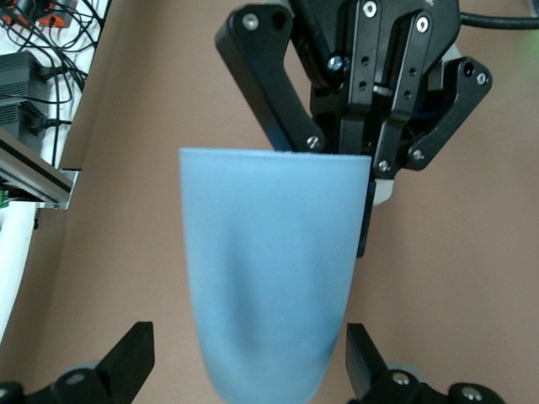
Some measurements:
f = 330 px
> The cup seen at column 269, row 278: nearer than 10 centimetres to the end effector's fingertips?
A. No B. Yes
B
